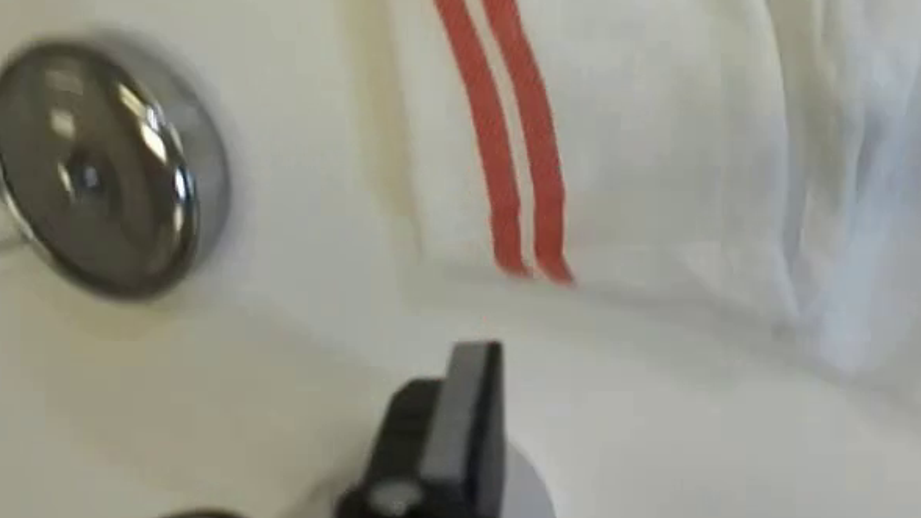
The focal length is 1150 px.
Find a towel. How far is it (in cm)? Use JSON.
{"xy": [585, 39], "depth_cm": 31.7}
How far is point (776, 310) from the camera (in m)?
0.326
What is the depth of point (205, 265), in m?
0.437
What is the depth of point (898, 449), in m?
0.347
